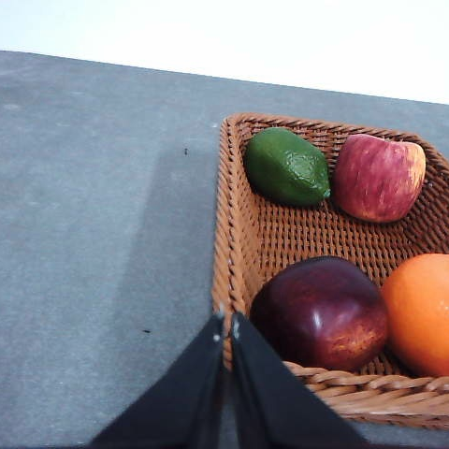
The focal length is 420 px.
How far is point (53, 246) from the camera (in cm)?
31.1
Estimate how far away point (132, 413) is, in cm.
7.7
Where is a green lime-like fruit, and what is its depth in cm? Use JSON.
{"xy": [287, 167], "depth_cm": 34.5}
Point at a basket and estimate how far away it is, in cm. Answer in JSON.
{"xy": [234, 235], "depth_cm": 23.9}
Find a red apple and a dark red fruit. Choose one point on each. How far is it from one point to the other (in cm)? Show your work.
Red apple: pixel (379, 177), depth ~ 32.8 cm
Dark red fruit: pixel (323, 313), depth ~ 19.8 cm
Offset in the image plane ~ 10.5 cm
Depth offset = 32.8 - 19.8 = 13.0 cm
Straight-line distance = sqrt(offset in the image plane**2 + depth offset**2) = sqrt(10.5**2 + 13.0**2) = 16.7 cm
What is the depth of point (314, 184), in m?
0.346
